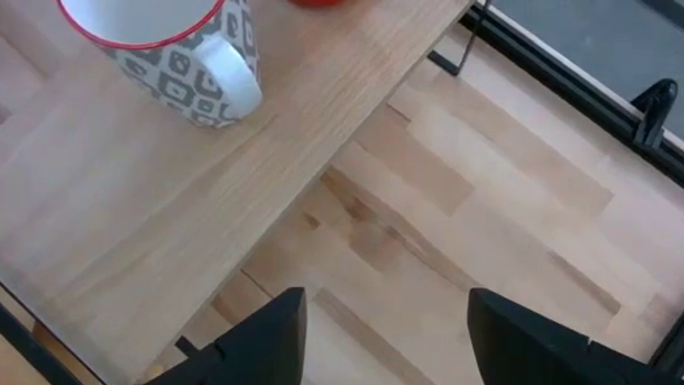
To point right at the white mug at pixel (171,54), I need to shift 9.9 cm to the left and 6.6 cm up.
